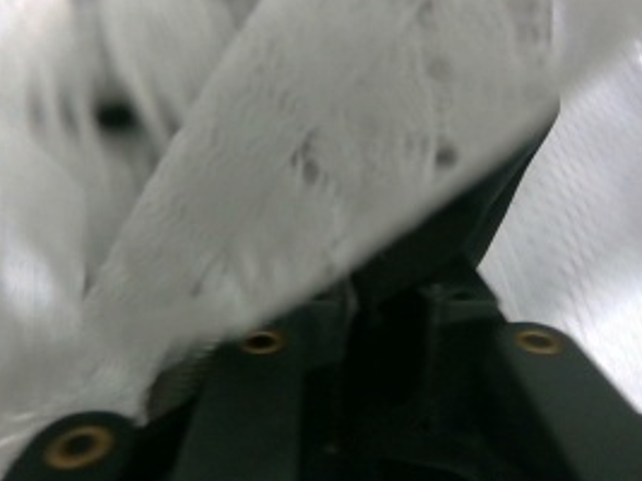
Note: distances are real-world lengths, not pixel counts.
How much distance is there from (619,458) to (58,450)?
0.212ft

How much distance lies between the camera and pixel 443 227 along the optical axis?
0.343ft

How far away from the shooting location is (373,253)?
101 millimetres

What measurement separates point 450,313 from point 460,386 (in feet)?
0.038

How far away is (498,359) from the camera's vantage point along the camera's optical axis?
0.248ft

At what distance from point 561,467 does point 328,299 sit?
48mm

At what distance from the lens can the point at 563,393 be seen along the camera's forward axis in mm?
66

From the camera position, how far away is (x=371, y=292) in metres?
0.096

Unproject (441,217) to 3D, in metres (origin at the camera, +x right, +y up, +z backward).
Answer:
(0.024, 0.005, -0.105)

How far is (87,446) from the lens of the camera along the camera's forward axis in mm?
66

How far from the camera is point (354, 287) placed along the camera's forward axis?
0.321 ft

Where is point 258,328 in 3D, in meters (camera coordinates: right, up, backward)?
(-0.011, -0.015, -0.089)

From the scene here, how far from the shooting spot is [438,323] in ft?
0.274

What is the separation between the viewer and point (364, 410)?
0.283 feet

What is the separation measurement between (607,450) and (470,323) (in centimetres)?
3.0

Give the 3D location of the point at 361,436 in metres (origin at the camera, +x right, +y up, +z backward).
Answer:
(0.007, -0.031, -0.084)
